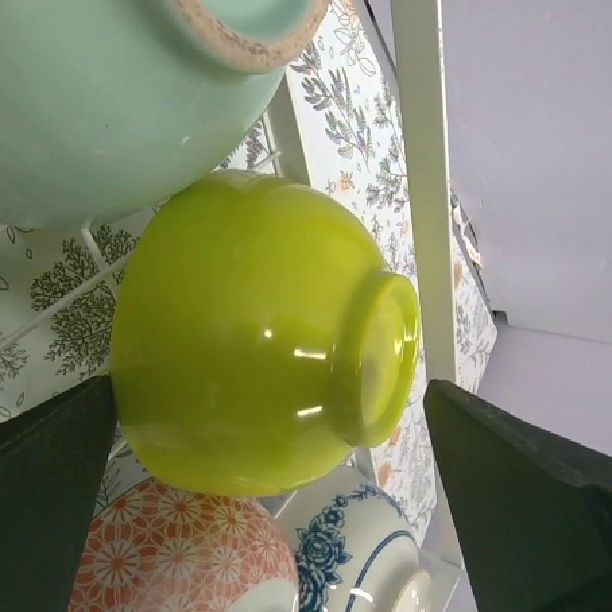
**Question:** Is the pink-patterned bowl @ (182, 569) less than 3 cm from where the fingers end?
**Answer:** nope

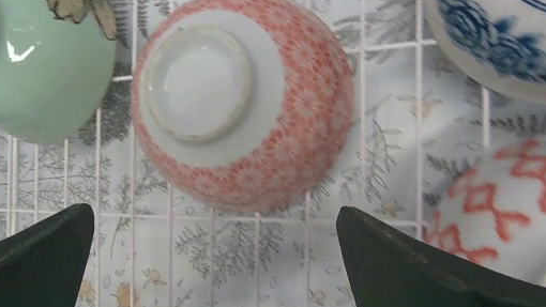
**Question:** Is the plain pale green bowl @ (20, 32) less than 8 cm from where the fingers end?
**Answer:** nope

